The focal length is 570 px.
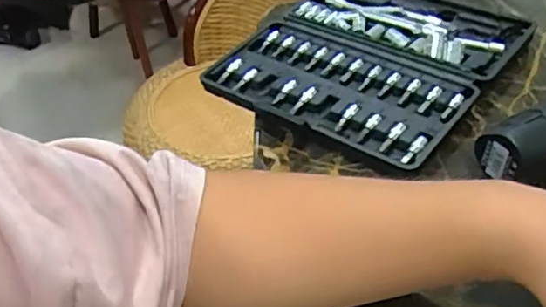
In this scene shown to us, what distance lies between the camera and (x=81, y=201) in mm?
265

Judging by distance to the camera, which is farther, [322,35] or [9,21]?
[9,21]

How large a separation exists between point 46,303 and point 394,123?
0.317m

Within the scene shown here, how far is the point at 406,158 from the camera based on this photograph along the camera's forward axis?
43.9 cm

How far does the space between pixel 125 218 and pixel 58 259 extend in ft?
0.199

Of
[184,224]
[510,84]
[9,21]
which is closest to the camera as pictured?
[184,224]

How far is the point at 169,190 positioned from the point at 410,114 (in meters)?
0.246

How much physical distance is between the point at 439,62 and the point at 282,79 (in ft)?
0.473

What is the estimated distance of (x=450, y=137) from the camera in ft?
1.527

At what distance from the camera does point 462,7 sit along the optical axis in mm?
596

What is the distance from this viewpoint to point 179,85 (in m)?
1.375

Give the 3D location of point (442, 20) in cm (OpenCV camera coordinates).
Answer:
(17.3, -13.6, 58.2)

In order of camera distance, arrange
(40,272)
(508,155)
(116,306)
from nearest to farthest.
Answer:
(40,272)
(116,306)
(508,155)

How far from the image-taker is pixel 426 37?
1.823 ft

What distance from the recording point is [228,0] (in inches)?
54.66

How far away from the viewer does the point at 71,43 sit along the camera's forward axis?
2142mm

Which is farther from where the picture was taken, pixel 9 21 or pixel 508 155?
pixel 9 21

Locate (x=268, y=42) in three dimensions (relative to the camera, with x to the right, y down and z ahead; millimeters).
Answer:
(-5, -113, 579)

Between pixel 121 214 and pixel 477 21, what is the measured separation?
438mm

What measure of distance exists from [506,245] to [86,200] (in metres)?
0.200

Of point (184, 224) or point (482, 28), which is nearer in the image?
point (184, 224)

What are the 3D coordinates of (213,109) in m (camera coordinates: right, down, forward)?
(-0.141, -0.104, 1.340)

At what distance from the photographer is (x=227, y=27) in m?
1.439
